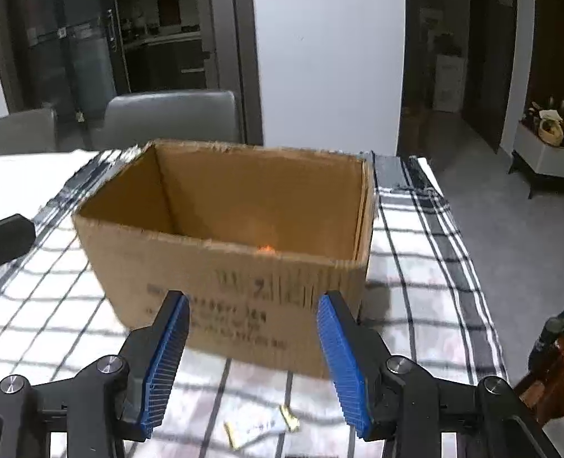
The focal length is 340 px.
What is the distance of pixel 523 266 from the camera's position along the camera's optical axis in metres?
1.371

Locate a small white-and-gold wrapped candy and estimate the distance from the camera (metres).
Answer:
(262,425), 0.248 metres

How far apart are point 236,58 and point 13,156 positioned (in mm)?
987

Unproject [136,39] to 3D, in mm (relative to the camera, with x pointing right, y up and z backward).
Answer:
(-1525, 2011, -3034)

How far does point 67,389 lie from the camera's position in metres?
0.067

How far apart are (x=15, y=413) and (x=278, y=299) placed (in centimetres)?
18.4

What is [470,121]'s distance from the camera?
2.792m

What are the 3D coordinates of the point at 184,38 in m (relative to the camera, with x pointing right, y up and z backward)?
(-0.924, 1.850, -2.892)

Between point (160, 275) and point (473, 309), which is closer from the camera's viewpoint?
point (160, 275)

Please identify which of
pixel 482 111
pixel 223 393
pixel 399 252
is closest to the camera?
pixel 223 393

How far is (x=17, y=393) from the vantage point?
2.21 inches

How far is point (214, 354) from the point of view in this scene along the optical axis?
30.7 centimetres

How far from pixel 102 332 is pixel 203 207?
184 mm

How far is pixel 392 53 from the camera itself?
46.30 inches

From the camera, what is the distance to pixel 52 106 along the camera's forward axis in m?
1.583

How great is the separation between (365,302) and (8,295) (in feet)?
1.516

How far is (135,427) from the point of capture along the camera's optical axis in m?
0.062

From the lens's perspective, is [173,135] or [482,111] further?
[482,111]
